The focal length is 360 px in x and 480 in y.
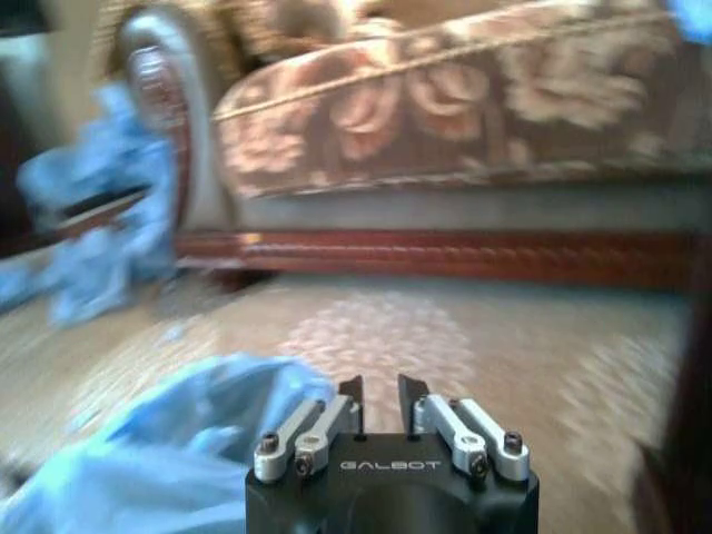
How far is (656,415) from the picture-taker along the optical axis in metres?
0.585

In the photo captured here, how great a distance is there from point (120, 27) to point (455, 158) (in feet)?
2.771

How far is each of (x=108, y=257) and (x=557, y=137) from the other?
1272mm

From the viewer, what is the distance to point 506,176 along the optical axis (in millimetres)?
651

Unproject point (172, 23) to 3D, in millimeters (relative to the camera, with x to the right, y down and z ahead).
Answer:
(-450, -451, 863)

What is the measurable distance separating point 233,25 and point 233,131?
0.817ft

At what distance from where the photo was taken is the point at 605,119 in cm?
57.5

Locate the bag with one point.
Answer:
[167, 446]

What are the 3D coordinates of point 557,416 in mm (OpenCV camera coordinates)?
(335, 181, 610)

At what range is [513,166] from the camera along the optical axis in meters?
0.637

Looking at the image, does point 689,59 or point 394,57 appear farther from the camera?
point 394,57

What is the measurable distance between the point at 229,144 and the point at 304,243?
0.814 feet

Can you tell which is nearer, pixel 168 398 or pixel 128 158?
pixel 168 398

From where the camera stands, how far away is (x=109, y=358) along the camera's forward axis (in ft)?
3.081

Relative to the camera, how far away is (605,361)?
68.6cm

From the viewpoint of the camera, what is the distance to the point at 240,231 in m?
0.994

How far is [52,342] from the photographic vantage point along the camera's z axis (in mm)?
1047

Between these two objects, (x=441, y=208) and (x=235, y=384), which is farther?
(x=441, y=208)
